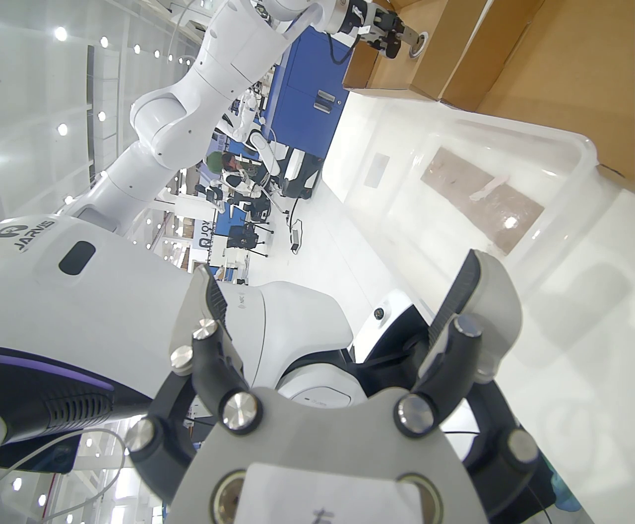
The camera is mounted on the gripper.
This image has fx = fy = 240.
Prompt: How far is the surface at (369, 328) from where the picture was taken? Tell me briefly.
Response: The z-distance from the camera to the surface at (369, 328) is 101.8cm.

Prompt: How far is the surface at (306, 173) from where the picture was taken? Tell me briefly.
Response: The z-distance from the camera to the surface at (306, 173) is 240.8cm.

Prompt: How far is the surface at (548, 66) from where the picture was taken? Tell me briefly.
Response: The z-distance from the camera to the surface at (548, 66) is 25.2cm.

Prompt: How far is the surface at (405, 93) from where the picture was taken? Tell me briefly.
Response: The z-distance from the camera to the surface at (405, 93) is 40.8cm.

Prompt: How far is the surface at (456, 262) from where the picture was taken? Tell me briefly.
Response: The z-distance from the camera to the surface at (456, 262) is 33.0cm.

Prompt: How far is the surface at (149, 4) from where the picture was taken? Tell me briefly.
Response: The z-distance from the camera to the surface at (149, 4) is 399.0cm.

